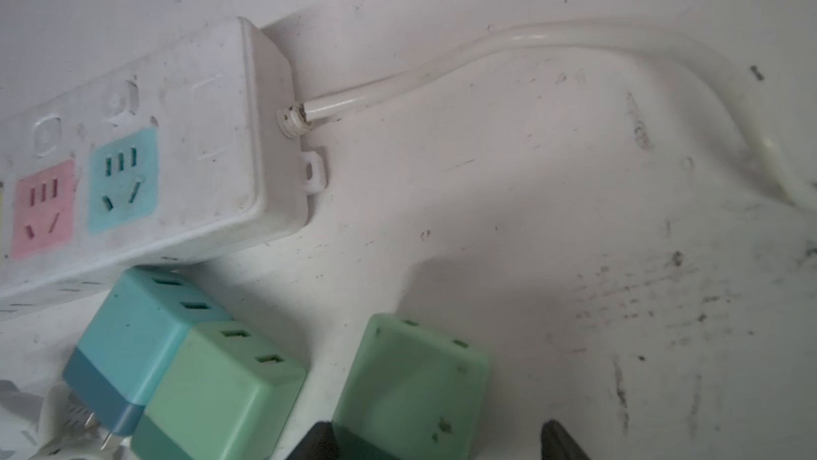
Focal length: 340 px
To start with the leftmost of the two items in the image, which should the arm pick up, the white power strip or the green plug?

The white power strip.

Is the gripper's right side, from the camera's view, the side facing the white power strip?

No.

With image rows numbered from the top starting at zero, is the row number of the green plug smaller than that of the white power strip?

No.

